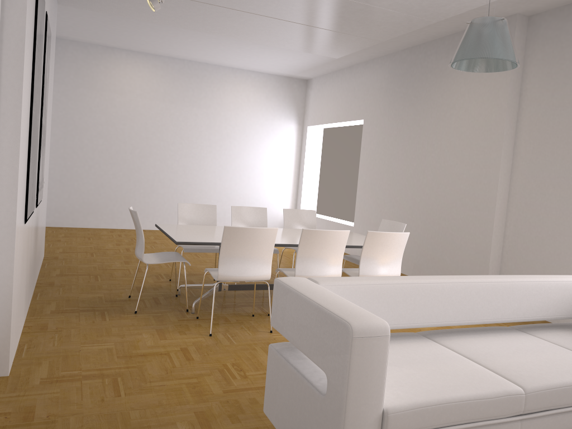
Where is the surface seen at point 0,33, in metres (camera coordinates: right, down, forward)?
(-1.66, -0.99, 2.88)

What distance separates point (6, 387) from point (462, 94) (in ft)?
19.8

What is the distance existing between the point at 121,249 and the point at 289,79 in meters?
5.46

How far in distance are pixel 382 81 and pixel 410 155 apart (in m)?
1.58

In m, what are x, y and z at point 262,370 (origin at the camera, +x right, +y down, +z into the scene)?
(-0.17, 1.17, 3.48)

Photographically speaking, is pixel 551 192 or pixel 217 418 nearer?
pixel 217 418

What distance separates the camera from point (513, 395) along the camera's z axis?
7.24ft

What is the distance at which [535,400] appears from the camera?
226 cm

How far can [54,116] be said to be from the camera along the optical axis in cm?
921

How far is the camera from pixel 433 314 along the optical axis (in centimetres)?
278

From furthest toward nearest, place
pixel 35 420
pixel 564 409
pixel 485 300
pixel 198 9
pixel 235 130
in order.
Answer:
pixel 235 130, pixel 198 9, pixel 485 300, pixel 35 420, pixel 564 409

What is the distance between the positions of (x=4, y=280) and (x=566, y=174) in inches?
211

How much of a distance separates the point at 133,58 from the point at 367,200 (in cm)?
530

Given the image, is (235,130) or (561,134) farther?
(235,130)

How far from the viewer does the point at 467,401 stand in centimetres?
210

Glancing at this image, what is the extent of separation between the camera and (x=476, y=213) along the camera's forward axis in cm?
629

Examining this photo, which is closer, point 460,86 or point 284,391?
point 284,391

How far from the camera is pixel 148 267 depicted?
21.3 ft

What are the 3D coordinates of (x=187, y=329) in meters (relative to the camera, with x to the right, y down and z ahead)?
(-0.84, 1.07, 4.20)

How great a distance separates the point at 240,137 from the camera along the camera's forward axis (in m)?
10.6

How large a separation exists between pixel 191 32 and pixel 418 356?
684 centimetres

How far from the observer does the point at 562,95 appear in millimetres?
5464

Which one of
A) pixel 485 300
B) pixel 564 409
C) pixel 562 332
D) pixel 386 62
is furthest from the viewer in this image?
pixel 386 62
